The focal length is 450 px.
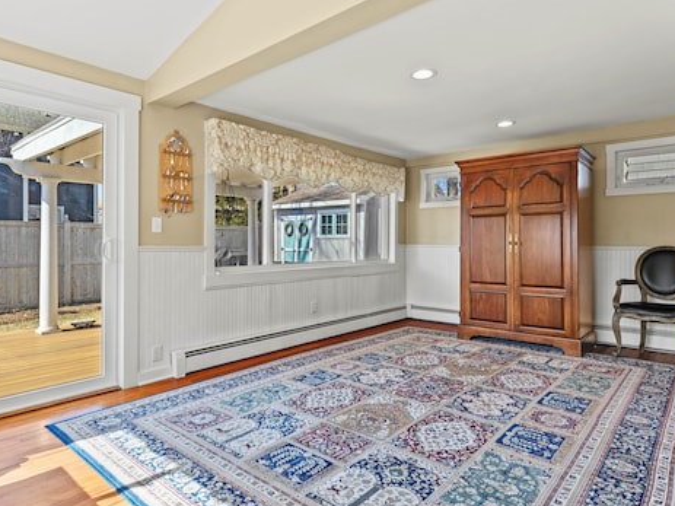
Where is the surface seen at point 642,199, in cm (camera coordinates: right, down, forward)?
(294, -52, 434)

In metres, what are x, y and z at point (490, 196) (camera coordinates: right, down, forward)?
(1.55, -0.58, 4.57)

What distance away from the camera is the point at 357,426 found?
2487 millimetres

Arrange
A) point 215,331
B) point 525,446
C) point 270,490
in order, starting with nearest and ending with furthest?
point 270,490, point 525,446, point 215,331

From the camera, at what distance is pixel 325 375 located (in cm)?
340

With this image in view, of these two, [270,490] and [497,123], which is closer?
[270,490]

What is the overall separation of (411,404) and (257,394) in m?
1.00

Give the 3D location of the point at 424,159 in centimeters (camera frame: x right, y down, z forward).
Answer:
(114, -122, 586)

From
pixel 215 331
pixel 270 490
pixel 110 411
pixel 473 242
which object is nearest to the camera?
pixel 270 490

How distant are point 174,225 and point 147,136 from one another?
682mm

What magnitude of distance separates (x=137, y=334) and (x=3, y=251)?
3.26 feet

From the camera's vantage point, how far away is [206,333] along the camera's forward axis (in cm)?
373

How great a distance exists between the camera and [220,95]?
349 centimetres

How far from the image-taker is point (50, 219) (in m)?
2.91

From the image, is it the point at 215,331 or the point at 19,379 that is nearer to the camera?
the point at 19,379

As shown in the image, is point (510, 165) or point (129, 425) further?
point (510, 165)

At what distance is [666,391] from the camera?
3.04 metres

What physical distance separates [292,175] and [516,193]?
2189 millimetres

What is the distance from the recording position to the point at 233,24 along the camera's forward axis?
2.54 m

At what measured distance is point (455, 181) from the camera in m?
5.71

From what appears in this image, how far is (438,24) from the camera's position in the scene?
7.84 feet

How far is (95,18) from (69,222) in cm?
127

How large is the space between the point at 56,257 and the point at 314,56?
82.2 inches
